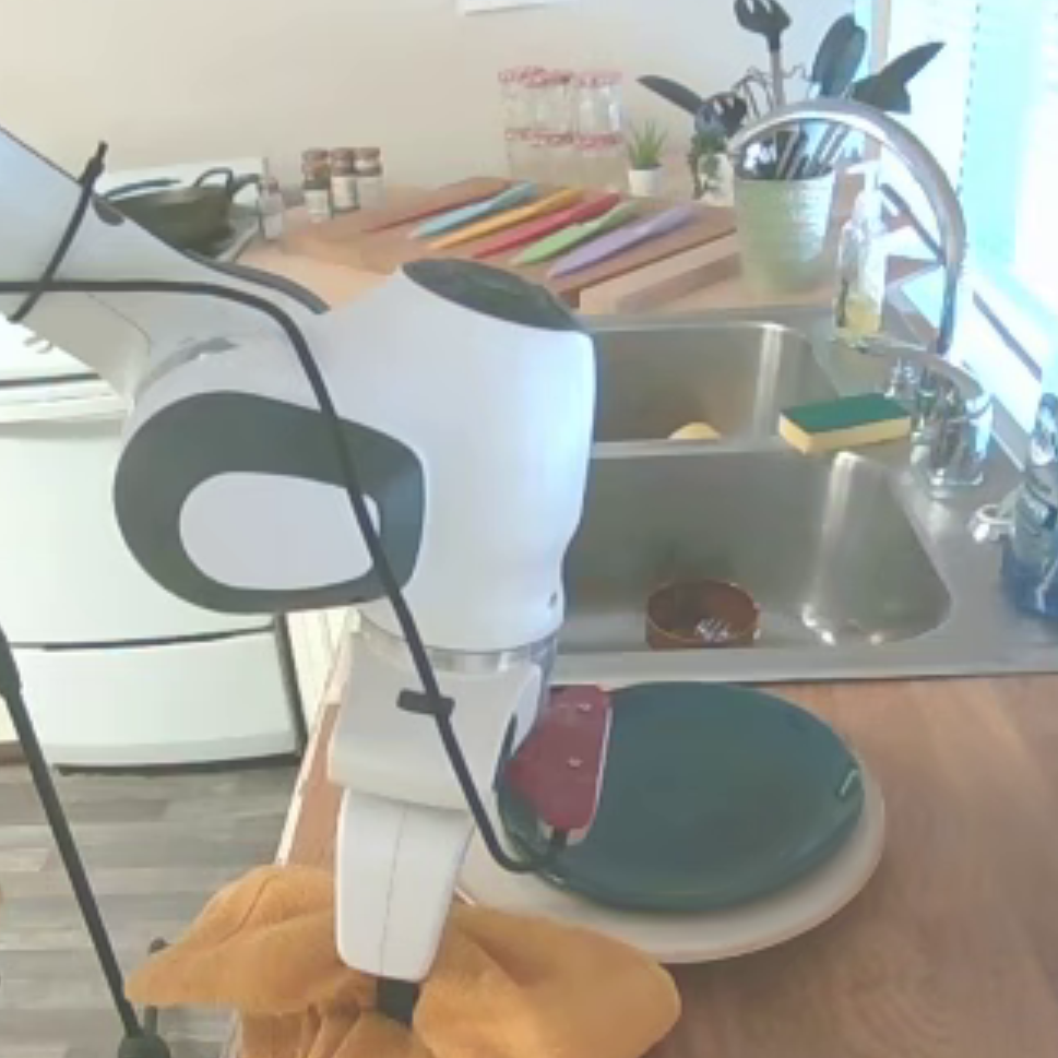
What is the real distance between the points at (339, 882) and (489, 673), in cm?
10.0
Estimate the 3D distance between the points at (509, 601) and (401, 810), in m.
0.09
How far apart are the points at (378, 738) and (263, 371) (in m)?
0.14
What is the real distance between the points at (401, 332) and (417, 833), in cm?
18.2
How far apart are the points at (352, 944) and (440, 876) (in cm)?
4.9
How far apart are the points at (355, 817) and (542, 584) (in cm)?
11.5
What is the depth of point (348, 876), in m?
0.48
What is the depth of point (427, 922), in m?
0.48
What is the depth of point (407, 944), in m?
0.49
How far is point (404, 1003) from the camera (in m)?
0.61
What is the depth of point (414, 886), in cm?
47.9
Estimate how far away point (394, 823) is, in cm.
47.8
